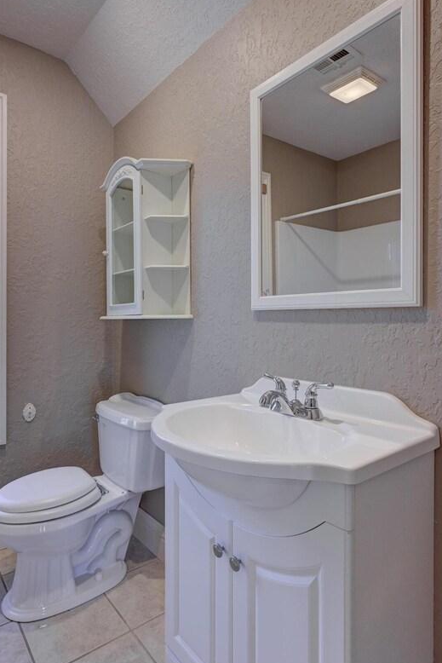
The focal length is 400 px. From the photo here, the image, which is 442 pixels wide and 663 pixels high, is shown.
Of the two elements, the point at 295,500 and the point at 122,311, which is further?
the point at 122,311

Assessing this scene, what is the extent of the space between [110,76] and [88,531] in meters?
2.19

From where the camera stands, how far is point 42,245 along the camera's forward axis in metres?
2.13

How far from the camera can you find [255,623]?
0.94 metres

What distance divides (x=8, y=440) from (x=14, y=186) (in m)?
1.29

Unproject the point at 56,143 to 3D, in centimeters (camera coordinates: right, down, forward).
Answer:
(-89, -102, 216)

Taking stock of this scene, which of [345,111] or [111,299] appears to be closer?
[345,111]

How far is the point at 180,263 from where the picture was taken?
1827 millimetres

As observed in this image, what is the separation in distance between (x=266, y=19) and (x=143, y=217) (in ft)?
2.86

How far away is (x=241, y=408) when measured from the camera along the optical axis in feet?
4.23

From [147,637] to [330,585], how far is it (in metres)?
1.03

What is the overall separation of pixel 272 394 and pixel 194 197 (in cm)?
98

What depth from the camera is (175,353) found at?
73.8 inches

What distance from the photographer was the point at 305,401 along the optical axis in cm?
116

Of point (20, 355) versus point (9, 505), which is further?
point (20, 355)

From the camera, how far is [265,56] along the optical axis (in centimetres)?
136

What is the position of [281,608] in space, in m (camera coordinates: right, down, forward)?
(0.13, 0.59, 0.87)

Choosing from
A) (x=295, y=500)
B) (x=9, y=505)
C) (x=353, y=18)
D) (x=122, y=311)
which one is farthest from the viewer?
(x=122, y=311)

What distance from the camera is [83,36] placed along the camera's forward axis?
1966 mm

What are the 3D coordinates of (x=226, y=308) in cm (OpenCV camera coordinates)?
(2, -9, 158)

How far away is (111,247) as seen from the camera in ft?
6.60

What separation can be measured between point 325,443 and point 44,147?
2.06 metres

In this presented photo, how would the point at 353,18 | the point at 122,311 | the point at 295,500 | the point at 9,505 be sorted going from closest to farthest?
1. the point at 295,500
2. the point at 353,18
3. the point at 9,505
4. the point at 122,311
